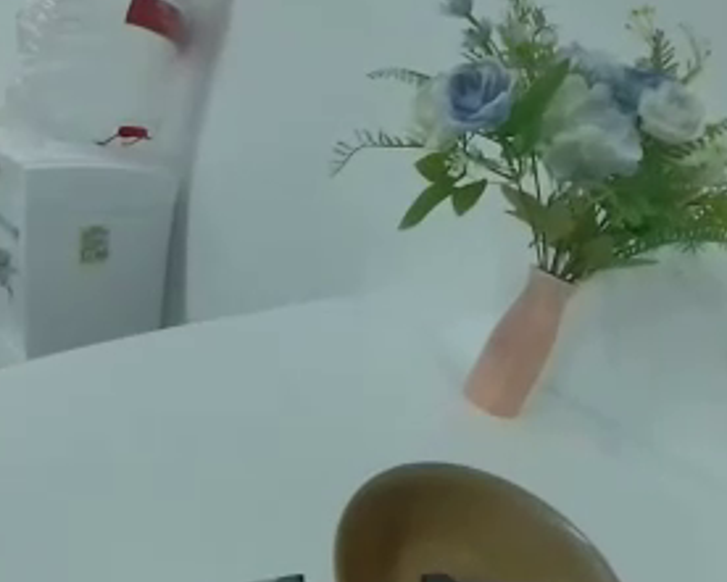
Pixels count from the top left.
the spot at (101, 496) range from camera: 143 millimeters
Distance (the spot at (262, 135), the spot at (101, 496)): 599 millimeters
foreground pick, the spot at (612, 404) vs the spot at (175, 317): the spot at (612, 404)
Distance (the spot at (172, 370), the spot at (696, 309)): 498 millimeters
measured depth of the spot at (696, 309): 353 millimeters
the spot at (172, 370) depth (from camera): 256 millimeters
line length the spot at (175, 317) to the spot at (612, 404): 797 millimeters
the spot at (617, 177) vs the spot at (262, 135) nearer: the spot at (617, 177)
